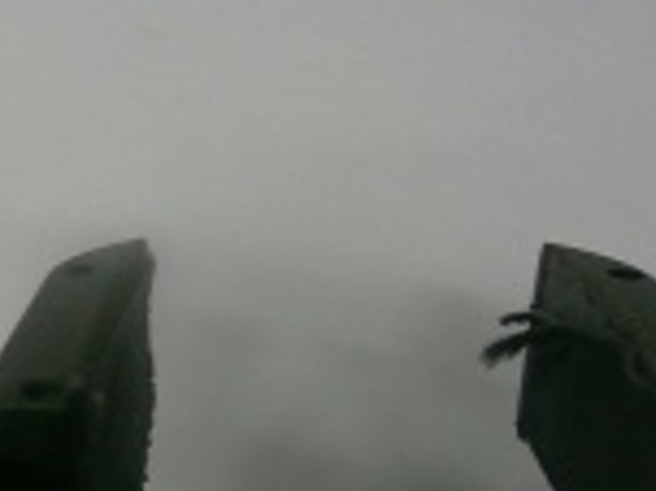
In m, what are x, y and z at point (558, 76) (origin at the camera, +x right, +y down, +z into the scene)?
(0.039, -0.029, 0.166)

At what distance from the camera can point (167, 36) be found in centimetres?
17.8

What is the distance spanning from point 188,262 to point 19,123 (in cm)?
4.6

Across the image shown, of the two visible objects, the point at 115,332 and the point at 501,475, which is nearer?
the point at 115,332

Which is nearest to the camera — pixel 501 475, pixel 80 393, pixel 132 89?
pixel 80 393

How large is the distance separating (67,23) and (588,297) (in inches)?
5.04

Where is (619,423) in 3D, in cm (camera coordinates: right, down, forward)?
(2.4, 1.5, 8.0)

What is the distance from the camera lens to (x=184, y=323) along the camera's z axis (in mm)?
144

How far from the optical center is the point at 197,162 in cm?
16.1

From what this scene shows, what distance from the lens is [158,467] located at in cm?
13.2

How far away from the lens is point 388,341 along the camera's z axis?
14.1 cm

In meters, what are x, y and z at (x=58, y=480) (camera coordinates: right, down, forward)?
(-0.021, 0.018, 0.071)

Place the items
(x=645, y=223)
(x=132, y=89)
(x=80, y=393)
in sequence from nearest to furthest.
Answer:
(x=80, y=393) → (x=645, y=223) → (x=132, y=89)

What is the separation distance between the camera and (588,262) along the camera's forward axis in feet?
0.32

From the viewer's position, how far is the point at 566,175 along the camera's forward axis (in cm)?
15.5

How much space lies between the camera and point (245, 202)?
0.16 m

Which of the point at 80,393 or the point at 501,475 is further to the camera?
the point at 501,475

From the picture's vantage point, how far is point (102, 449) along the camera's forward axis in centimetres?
7.5

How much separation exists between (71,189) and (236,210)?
0.097 feet

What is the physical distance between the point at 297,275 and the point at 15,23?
0.08 metres

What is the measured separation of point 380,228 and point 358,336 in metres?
0.02

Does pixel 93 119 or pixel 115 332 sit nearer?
pixel 115 332

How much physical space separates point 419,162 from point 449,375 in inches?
1.52
